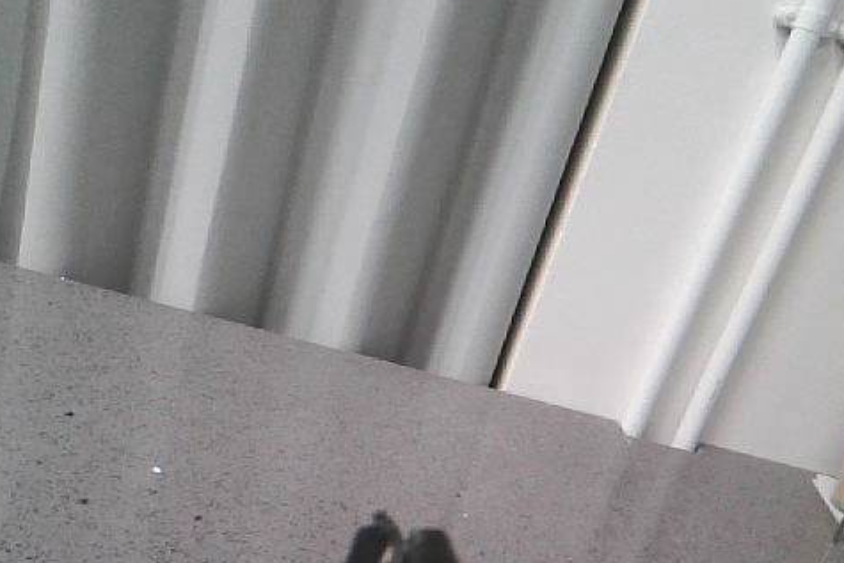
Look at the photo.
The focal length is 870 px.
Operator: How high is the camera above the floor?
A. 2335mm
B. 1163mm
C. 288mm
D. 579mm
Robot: C.
